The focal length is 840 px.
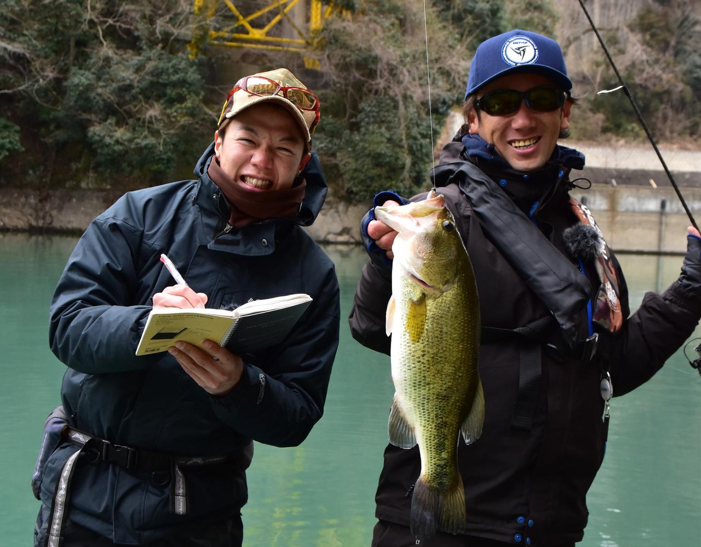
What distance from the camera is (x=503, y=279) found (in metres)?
2.21

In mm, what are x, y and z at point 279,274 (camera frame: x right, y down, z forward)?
(-197, 4, 2334)

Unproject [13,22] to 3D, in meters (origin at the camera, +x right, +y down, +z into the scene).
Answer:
(-8.27, -6.16, 20.64)

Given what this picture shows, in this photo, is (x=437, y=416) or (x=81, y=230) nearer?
(x=437, y=416)

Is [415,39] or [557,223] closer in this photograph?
[557,223]

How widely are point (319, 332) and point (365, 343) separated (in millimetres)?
131

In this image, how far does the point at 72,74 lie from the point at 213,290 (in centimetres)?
2005

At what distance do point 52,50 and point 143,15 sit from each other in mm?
2433

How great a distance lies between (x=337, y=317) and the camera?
2430mm

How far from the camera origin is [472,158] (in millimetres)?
2418

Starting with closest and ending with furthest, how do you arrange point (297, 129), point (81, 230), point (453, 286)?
point (453, 286)
point (297, 129)
point (81, 230)

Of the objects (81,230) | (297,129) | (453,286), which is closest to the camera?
(453,286)

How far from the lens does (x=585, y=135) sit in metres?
34.0

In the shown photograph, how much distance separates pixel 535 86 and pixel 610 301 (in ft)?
2.13

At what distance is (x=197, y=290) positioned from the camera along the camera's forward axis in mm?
2229

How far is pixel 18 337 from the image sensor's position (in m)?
8.90

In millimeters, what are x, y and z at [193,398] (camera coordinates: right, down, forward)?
(-405, 322, 2170)

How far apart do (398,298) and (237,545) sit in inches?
36.0

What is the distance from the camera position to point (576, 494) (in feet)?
7.25

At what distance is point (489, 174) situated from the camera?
94.4 inches

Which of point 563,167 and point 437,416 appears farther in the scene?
point 563,167

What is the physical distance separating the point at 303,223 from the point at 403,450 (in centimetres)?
70

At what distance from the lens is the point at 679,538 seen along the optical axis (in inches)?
185
